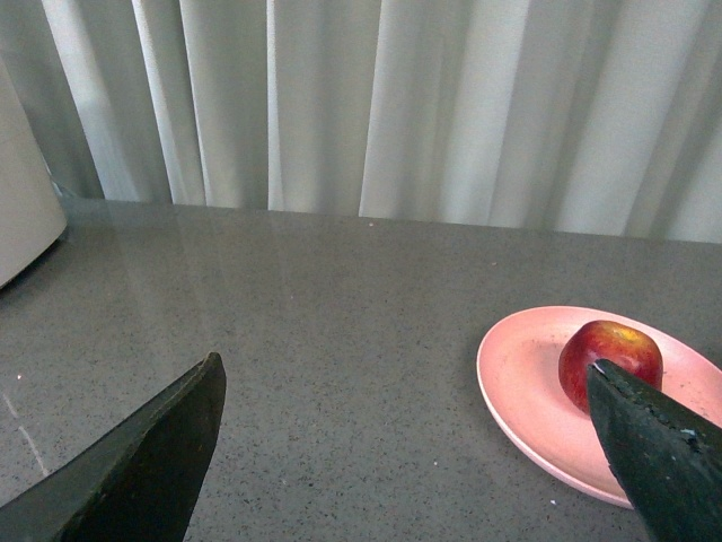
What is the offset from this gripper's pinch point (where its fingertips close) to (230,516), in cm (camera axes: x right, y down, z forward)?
(-10.0, 14.6, 21.2)

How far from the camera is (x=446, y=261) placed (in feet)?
2.055

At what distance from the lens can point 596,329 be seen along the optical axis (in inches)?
15.09

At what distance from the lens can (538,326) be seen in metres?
0.479

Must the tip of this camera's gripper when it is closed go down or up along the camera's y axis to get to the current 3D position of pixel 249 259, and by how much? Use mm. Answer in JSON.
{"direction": "up", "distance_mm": 47}

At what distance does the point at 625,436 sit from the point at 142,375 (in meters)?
0.440

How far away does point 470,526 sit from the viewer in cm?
30.8

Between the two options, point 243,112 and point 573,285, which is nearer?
point 573,285

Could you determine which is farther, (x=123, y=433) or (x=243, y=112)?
(x=243, y=112)

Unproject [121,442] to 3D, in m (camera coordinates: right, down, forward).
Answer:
(-0.038, 0.026, 0.071)

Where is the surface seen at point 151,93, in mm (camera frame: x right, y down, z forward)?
(-308, -272, 659)

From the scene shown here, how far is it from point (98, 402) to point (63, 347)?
0.108 meters

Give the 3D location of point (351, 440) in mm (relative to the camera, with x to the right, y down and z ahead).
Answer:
(-7, 134, 369)

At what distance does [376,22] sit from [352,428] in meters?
0.513

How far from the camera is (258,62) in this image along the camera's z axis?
0.647m

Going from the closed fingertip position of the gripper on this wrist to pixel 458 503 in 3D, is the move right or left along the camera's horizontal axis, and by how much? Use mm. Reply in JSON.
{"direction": "right", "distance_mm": 62}

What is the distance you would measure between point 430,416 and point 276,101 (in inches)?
18.78

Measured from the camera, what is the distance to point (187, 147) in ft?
2.351

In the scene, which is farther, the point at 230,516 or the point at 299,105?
the point at 299,105

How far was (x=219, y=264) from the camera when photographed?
0.617 metres

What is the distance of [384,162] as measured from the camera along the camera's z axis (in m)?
0.681

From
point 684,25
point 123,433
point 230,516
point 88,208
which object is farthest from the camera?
point 88,208

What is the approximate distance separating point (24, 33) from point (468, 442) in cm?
82.8

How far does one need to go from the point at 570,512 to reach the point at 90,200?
0.872 metres

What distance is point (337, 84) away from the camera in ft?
2.126

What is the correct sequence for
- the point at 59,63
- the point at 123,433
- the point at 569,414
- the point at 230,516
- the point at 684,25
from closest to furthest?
1. the point at 123,433
2. the point at 230,516
3. the point at 569,414
4. the point at 684,25
5. the point at 59,63

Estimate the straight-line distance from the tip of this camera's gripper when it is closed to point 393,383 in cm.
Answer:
33.2
